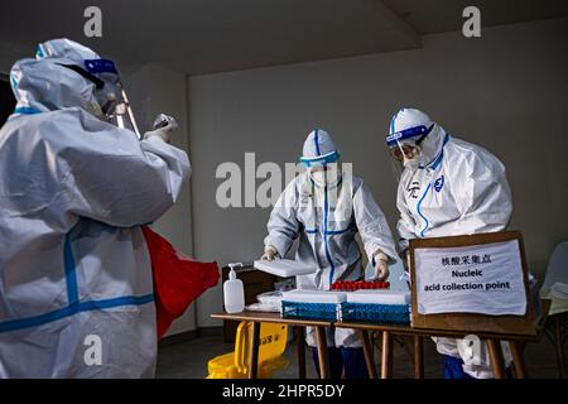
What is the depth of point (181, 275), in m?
1.628
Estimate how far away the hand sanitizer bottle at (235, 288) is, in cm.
226.6
